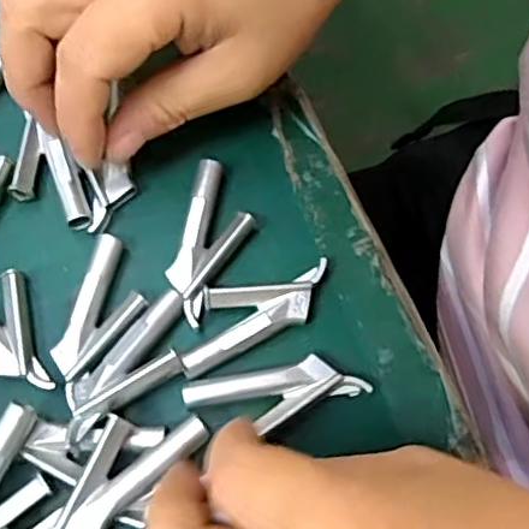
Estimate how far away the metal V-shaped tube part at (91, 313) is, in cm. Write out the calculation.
Edges: (115, 236), (59, 371)
Actual size ≈ 5.4 cm
Apparent size = √((115 − 59)² + (371 − 236)²) = 146 px
Focal length ≈ 690 px
Depth = focal length × actual size / apparent size = 690 × 5.4 / 146 = 25.5 cm
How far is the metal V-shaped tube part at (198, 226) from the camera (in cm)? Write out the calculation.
Edges: (208, 158), (193, 328)
Actual size ≈ 6.5 cm
Apparent size = √((208 − 193)² + (328 − 158)²) = 171 px
Depth = focal length × actual size / apparent size = 690 × 6.5 / 171 = 26.2 cm
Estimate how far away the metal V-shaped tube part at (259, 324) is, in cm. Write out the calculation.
Edges: (185, 375), (327, 259)
Actual size ≈ 6.8 cm
Apparent size = √((327 − 185)² + (375 − 259)²) = 183 px
Depth = focal length × actual size / apparent size = 690 × 6.8 / 183 = 25.6 cm
